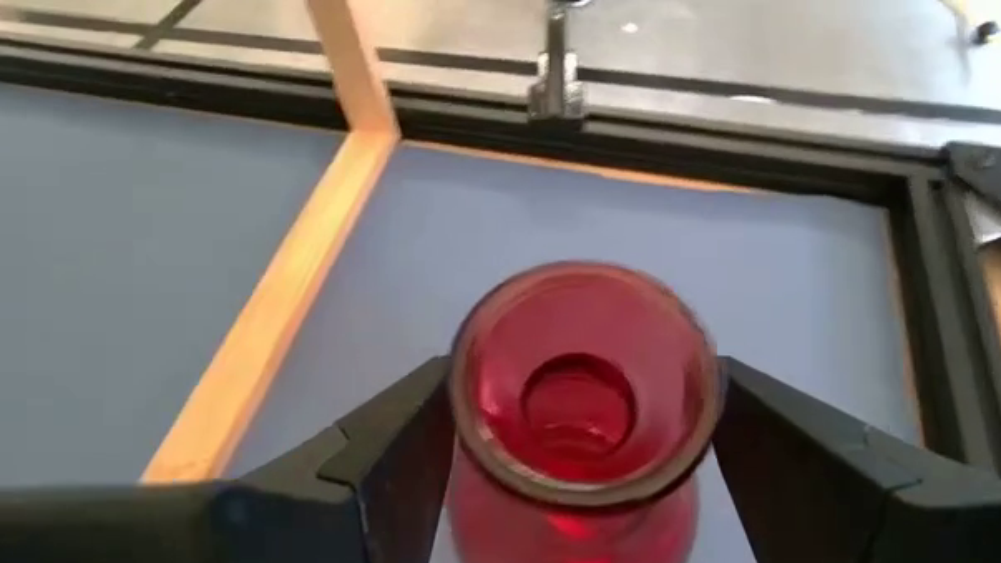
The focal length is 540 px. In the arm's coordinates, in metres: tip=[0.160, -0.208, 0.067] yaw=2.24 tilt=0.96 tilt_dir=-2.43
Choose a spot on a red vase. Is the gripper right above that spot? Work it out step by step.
Red vase: pixel (580, 399)
Where the gripper would land: (582, 385)
Offset right in the image ≈ 0.000 m
Offset up in the image ≈ -0.002 m
Image right, in the arm's axes = (cos(yaw), sin(yaw)) = (cos(2.24), sin(2.24)) = (-0.620, 0.784)
Image up, in the arm's axes = (-sin(yaw), cos(yaw)) = (-0.784, -0.620)
Move = offset right × image right + offset up × image up = 0.000 × (-0.620, 0.784) + (-0.002) × (-0.784, -0.620) = (0.002, 0.001) m
Goal = tip + move = (0.160, -0.208) + (0.002, 0.001) = (0.162, -0.207) m
Length of the move = √(0.002² + 0.001²) = 0.002 m
Lined up (within 0.02 m)? 0.002 < 0.02, so yes
